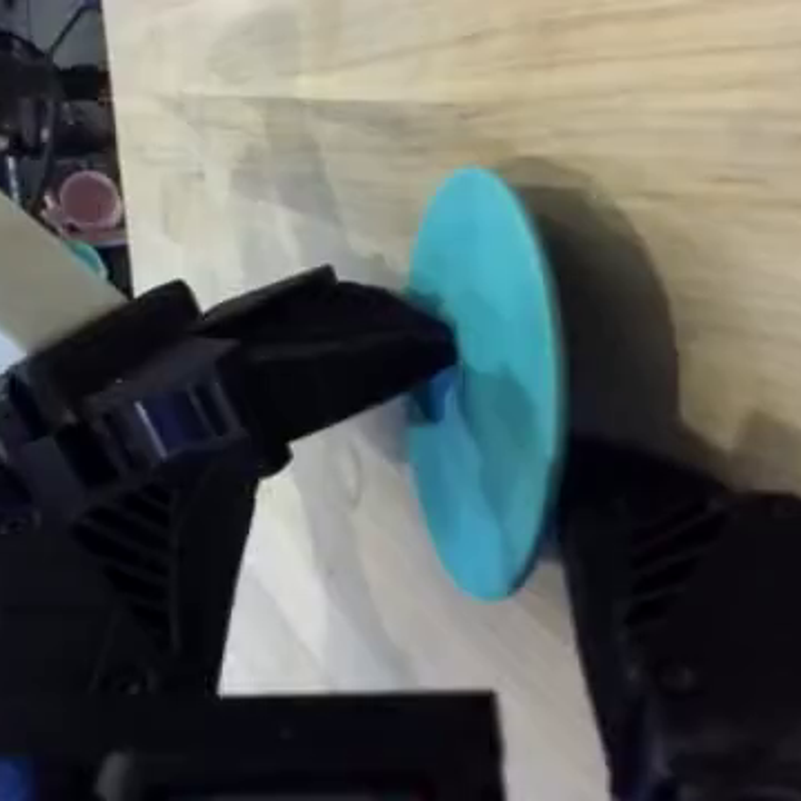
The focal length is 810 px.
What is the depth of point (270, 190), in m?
0.373
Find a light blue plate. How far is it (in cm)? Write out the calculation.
Position in the image: (488, 410)
Endpoints: (486, 172), (486, 597)
Size in the image = 597 − 172 = 425 px
Real size ≈ 11.1 cm
Distance from the camera = focal length × real size ÷ size in the image = 810 × 11.1 ÷ 425 = 21.2 cm
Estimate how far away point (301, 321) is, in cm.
25.5
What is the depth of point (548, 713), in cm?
24.7
